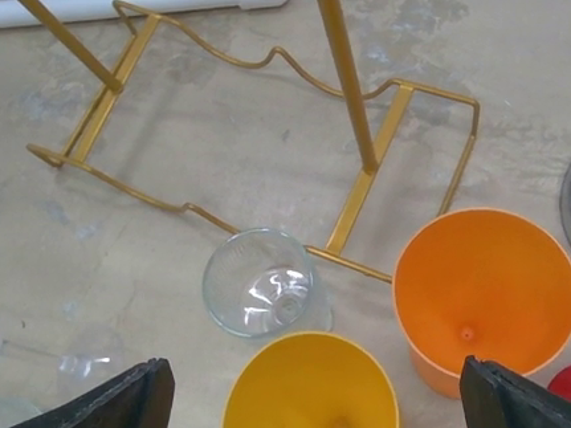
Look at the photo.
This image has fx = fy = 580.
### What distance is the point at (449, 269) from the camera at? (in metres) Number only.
0.307

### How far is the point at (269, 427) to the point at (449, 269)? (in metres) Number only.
0.127

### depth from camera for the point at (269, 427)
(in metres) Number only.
0.293

